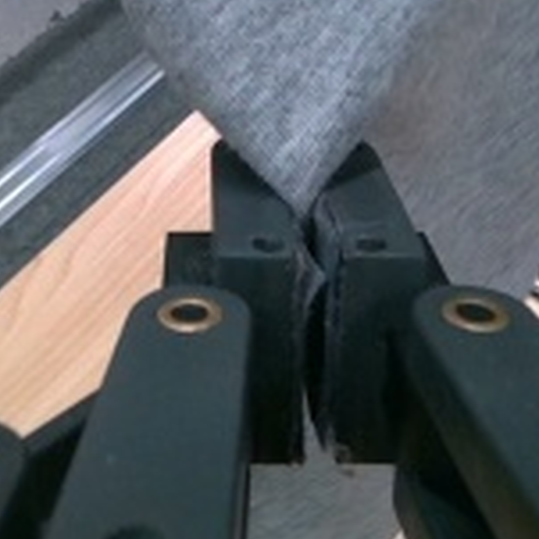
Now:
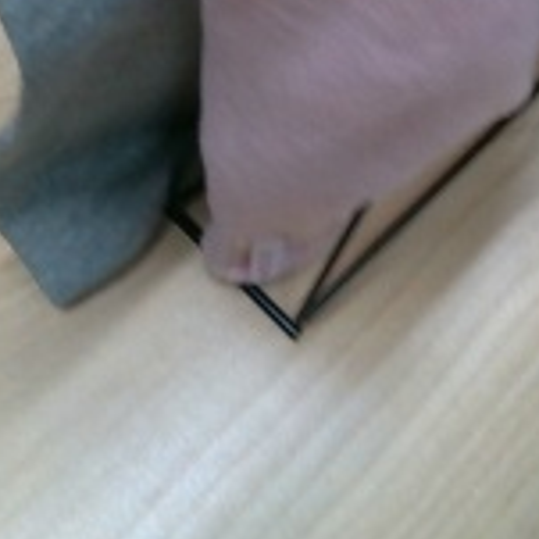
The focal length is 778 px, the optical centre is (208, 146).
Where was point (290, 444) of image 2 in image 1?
out of view
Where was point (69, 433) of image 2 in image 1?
out of view
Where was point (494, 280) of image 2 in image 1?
out of view
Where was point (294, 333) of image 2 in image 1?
out of view
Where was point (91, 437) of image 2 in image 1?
out of view
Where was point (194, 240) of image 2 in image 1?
out of view
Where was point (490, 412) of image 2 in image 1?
out of view
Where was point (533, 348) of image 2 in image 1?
out of view
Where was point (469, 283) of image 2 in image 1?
out of view
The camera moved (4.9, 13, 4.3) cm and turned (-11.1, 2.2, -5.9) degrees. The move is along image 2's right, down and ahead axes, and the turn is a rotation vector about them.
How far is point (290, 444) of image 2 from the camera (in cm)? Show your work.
In image 1: out of view, so can't triangulate
Depth by eye ≈ 24.5 cm
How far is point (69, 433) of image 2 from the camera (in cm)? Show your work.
In image 1: out of view, so can't triangulate
Depth by eye ≈ 25.2 cm
